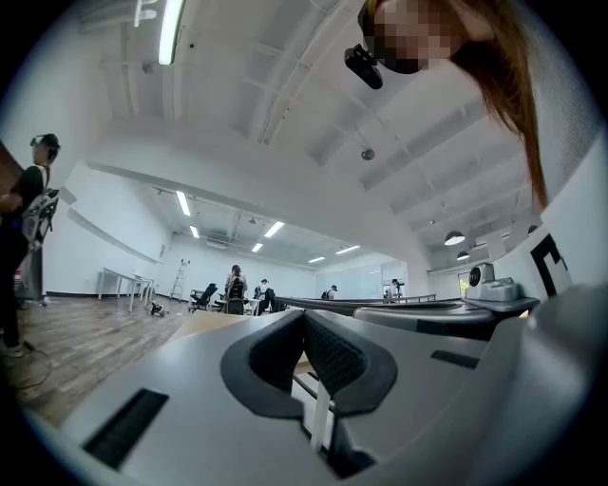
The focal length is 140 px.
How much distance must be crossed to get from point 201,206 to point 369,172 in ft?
17.325

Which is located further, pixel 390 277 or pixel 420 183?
pixel 390 277

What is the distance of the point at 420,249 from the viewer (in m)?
5.378

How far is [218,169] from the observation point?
1845mm

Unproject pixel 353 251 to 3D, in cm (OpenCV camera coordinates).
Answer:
(219.0, 42.5, 607.5)

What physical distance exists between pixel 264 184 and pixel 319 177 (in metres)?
1.284

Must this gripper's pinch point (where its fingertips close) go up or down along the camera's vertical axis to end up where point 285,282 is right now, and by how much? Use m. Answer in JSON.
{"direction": "down", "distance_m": 1.792}

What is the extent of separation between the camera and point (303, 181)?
2.637 m

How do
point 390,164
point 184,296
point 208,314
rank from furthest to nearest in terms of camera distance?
point 184,296 → point 390,164 → point 208,314

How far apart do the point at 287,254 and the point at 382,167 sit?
5141 millimetres

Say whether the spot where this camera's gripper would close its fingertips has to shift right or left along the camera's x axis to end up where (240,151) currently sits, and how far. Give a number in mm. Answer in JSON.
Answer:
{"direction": "left", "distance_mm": 1079}

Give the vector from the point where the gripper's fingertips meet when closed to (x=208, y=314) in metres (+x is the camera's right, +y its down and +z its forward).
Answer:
(-0.965, 0.686, 1.087)

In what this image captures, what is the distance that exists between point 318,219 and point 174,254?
21.485 ft

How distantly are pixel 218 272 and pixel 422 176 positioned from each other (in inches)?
327.05

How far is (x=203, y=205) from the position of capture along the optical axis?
420.7 cm

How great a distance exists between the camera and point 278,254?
650.1 centimetres

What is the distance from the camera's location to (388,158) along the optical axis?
2.793m

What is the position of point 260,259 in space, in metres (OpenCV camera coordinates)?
(-2.043, 0.868, 6.624)

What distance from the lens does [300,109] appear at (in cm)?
196.2

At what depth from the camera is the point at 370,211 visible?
11.996ft

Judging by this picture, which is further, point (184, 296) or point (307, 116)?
point (184, 296)

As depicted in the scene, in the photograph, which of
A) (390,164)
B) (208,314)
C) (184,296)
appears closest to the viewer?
(208,314)

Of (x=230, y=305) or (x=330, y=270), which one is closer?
(x=230, y=305)

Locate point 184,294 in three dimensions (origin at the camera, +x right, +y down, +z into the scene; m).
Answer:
(-5.163, 2.323, 4.971)

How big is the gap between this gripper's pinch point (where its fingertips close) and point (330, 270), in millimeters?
6644

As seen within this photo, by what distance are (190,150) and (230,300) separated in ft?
8.823

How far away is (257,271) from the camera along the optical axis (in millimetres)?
6535
